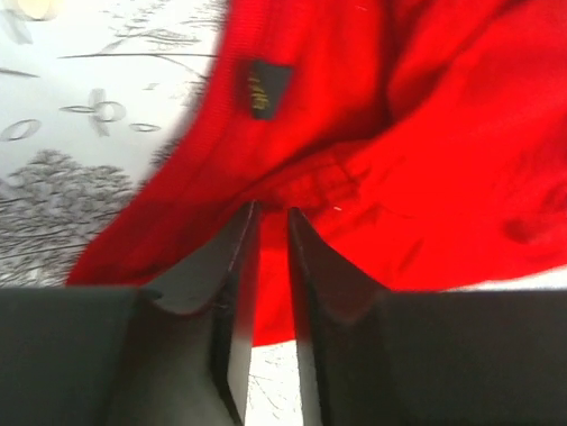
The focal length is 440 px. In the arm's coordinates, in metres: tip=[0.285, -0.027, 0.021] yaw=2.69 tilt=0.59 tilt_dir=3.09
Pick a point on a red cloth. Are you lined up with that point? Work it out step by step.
Red cloth: pixel (454, 136)
Going straight down, the gripper lands at: (262, 204)
Offset right in the picture ≈ 0.088 m
Offset up in the picture ≈ 0.003 m
Picture right, in the arm's axes = (cos(yaw), sin(yaw)) = (cos(2.69), sin(2.69)) = (-0.900, 0.436)
Picture up, in the arm's axes = (-sin(yaw), cos(yaw)) = (-0.436, -0.900)
Move = offset right × picture right + offset up × picture up = 0.088 × (-0.900, 0.436) + 0.003 × (-0.436, -0.900) = (-0.081, 0.036) m
Goal = tip + move = (0.285, -0.027) + (-0.081, 0.036) = (0.204, 0.009) m
Distance to move = √((-0.081)² + 0.036²) = 0.089 m
Lined up (within 0.02 m)? 0.089 ≥ 0.02, so no
